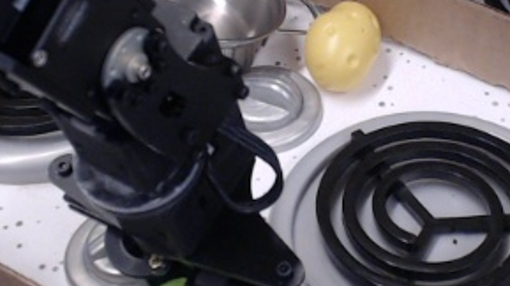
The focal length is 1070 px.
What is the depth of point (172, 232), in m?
0.339
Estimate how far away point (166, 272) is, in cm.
41.0
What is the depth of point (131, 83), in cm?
26.5
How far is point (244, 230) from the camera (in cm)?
36.3
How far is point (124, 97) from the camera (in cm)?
26.3
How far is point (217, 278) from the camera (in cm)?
37.0
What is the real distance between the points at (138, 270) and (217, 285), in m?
0.036
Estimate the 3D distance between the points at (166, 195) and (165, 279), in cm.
10.1
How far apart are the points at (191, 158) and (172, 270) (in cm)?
11.7
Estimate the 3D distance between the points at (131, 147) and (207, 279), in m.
0.092
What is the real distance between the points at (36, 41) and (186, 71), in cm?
5.8
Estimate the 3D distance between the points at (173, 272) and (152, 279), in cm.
1.6
